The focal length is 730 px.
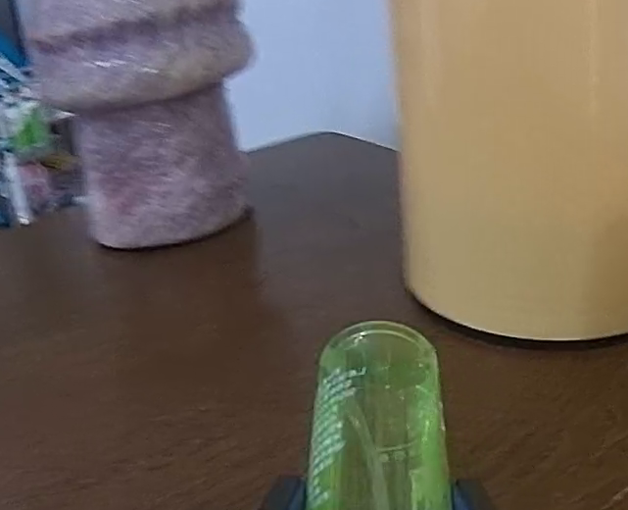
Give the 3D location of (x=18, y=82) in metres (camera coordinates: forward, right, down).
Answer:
(2.023, -0.889, -0.524)

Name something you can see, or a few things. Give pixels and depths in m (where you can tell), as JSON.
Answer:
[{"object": "tall yellow jug", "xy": [546, 55], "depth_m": 0.249}, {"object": "bench", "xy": [82, 380], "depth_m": 0.320}, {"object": "green see-through bottle", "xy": [378, 479]}]

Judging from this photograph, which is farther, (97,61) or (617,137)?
(97,61)

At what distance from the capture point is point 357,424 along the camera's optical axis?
0.137m

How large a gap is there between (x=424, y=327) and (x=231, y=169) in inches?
7.57

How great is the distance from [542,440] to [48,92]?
0.337m

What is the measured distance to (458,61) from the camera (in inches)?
10.59

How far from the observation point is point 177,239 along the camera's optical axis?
445 mm

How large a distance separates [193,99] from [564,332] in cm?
25.4

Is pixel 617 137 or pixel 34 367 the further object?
pixel 34 367

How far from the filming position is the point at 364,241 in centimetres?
41.6

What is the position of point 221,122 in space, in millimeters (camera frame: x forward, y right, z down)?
(452, -58, -83)

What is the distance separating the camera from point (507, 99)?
26.2 cm

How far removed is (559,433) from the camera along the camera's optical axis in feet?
0.797

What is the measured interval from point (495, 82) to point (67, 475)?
21.9cm

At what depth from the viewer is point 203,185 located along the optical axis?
0.442 m

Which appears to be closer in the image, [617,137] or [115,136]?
[617,137]

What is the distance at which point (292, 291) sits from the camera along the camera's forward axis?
371 mm
